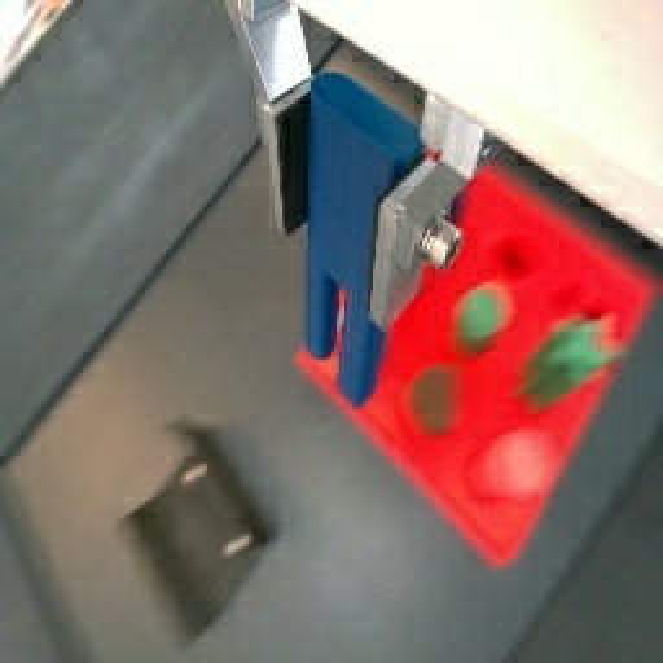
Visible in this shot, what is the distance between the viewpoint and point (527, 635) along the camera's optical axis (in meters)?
0.357

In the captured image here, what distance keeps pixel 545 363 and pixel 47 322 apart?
52.7 centimetres

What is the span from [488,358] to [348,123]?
0.297 meters

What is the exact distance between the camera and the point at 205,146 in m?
0.505

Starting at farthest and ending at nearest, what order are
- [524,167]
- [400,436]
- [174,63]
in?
[174,63], [524,167], [400,436]

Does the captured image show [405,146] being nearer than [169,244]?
Yes

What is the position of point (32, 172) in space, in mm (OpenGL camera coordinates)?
(-327, 134, -449)

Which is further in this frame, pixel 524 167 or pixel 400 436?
pixel 524 167

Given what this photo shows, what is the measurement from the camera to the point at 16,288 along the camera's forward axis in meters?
0.464

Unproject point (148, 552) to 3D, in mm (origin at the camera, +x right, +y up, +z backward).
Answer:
(-179, -170, -410)

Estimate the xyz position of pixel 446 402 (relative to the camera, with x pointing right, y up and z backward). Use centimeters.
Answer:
(9.7, -4.2, -32.0)

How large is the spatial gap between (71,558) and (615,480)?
0.572 m

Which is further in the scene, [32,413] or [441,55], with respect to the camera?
[32,413]

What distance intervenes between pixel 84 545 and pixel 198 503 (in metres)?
0.146

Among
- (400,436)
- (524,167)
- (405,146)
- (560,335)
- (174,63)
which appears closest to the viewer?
(405,146)

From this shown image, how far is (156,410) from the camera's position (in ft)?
1.556

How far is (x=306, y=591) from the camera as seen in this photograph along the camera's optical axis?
1.318 ft

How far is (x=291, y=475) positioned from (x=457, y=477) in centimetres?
17.0

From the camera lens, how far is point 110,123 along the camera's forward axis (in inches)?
18.31

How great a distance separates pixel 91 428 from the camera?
0.485 meters

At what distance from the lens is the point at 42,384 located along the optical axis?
0.491 metres

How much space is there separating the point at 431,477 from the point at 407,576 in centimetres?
8.7

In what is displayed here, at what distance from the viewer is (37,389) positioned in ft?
1.610
